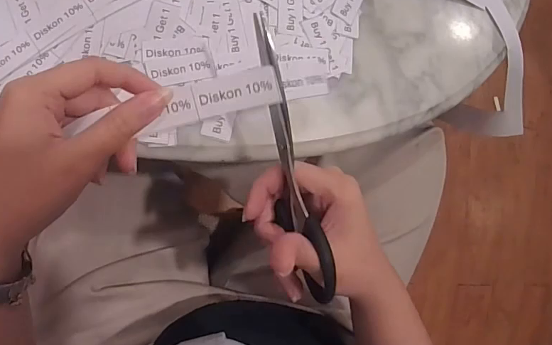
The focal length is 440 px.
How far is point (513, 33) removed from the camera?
1.060ft

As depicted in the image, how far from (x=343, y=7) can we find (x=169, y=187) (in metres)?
0.229

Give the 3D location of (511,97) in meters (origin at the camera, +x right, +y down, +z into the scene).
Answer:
(0.227, -0.073, 0.367)

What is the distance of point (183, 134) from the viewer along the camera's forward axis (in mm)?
251

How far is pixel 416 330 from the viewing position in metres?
0.271

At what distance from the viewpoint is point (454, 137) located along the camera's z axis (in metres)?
1.126

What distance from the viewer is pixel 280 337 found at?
32.1 cm

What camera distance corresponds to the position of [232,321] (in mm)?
308

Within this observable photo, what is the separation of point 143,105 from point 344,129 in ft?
0.445

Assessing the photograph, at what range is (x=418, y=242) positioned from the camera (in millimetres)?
416

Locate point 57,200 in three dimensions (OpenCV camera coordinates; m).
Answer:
(-0.092, 0.011, 0.170)

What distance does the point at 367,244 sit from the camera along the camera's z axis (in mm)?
250

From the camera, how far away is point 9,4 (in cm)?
22.3

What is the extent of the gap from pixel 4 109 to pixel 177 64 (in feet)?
0.374

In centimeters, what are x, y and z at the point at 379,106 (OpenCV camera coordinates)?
(7.0, -4.4, 28.5)

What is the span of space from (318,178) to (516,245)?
4.071 feet
